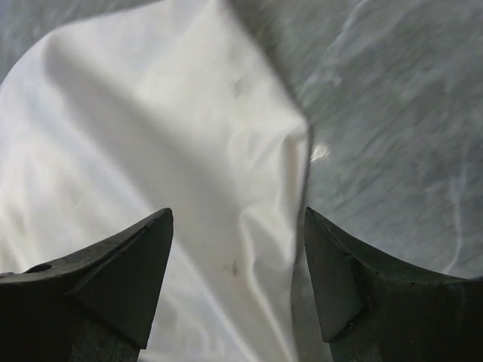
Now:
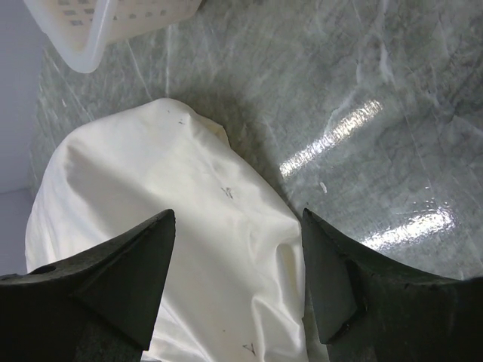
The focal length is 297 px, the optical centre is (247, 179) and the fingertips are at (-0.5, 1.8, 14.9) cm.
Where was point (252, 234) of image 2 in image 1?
[251, 141]
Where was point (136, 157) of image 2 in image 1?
[134, 58]
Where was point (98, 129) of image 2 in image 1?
[93, 25]
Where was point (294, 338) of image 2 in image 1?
[285, 249]
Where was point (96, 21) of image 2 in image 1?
out of view
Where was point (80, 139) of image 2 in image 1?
[67, 38]
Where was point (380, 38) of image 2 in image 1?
out of view
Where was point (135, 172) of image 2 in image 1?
[128, 76]
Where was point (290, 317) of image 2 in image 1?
[285, 223]
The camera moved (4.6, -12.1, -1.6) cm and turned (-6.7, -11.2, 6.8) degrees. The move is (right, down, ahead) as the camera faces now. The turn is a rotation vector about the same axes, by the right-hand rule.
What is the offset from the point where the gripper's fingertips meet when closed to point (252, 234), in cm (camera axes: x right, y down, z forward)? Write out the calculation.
In image 1: (251, 141)
Lens distortion: small
With the camera's turn undone = (251, 141) rotated by (6.7, 11.2, -6.8) degrees = (304, 100)
Parallax in y = 100 − 234 = -134 px
Pixels from centre = 100 − 179 = -79 px
Depth = (focal length × move down − pixels from centre × move ahead) ÷ parallax = (297 × (-12.1) − (-79) × (-1.6)) ÷ (-134) = (-3593.7 − 126.4) ÷ (-134) = -3720.1 ÷ (-134) = 27.8 cm
Right of the camera = (x − centre x) × depth ÷ focal length = (252 − 247) × 27.8 ÷ 297 = 0.5 cm
Down from the camera = (y − centre y) × depth ÷ focal length = (234 − 179) × 27.8 ÷ 297 = 5.1 cm
Offset = (right, down, depth) − fingertips = (0.5, 5.1, 27.8) − (-0.5, 1.8, 14.9) = (1.0, 3.3, 12.9) cm
Between the fingers? no
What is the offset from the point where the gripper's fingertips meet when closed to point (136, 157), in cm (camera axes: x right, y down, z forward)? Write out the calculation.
In image 1: (134, 58)
Lens distortion: small
With the camera's turn undone = (134, 58) rotated by (6.7, 11.2, -6.8) degrees = (177, 35)
Parallax in y = 35 − 157 = -122 px
Pixels from centre = 35 − 179 = -144 px
Depth = (focal length × move down − pixels from centre × move ahead) ÷ parallax = (297 × (-12.1) − (-144) × (-1.6)) ÷ (-122) = (-3593.7 − 230.4) ÷ (-122) = -3824.1 ÷ (-122) = 31.3 cm
Right of the camera = (x − centre x) × depth ÷ focal length = (136 − 247) × 31.3 ÷ 297 = -11.7 cm
Down from the camera = (y − centre y) × depth ÷ focal length = (157 − 179) × 31.3 ÷ 297 = -2.3 cm
Offset = (right, down, depth) − fingertips = (-11.7, -2.3, 31.3) − (-0.5, 1.8, 14.9) = (-11.2, -4.1, 16.4) cm
Between the fingers? no
